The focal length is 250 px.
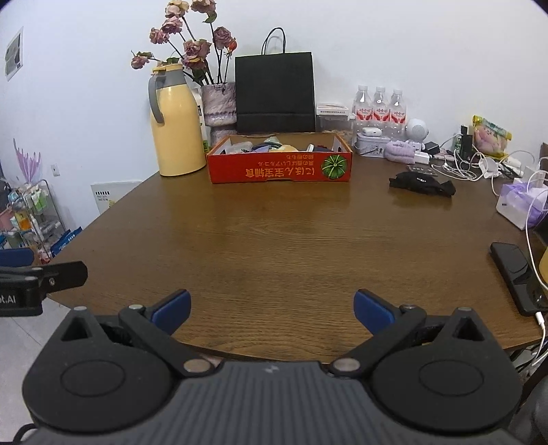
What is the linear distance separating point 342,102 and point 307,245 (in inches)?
25.27

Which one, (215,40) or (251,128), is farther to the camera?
(251,128)

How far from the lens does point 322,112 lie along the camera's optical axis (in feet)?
2.217

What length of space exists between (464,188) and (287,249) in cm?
52.9

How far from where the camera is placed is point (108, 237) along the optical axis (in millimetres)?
414

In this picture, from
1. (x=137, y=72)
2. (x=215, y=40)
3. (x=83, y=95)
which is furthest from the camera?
(x=83, y=95)

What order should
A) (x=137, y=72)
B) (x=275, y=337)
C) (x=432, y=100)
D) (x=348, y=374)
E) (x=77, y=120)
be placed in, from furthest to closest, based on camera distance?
(x=77, y=120)
(x=137, y=72)
(x=432, y=100)
(x=275, y=337)
(x=348, y=374)

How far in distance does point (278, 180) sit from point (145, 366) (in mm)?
547

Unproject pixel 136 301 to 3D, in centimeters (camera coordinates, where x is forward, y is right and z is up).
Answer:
(28.2, -17.4, -9.1)

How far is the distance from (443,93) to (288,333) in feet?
3.036

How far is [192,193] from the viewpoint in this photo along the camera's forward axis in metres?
0.549

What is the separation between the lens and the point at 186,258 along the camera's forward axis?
35.5cm

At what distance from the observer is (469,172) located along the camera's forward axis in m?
0.617

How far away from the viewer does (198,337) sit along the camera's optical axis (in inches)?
9.52

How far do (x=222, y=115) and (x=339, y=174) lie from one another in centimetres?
46.0

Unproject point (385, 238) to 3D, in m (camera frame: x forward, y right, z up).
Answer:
(0.371, 0.173, -0.014)

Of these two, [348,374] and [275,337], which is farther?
[275,337]

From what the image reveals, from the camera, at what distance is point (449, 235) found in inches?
14.35

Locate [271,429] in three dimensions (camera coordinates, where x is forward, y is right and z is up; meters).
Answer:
(0.037, 0.000, -0.037)

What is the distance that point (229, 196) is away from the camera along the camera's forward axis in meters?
0.524

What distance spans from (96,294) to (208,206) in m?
0.274

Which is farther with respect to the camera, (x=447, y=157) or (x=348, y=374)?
(x=447, y=157)

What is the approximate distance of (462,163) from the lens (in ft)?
2.181
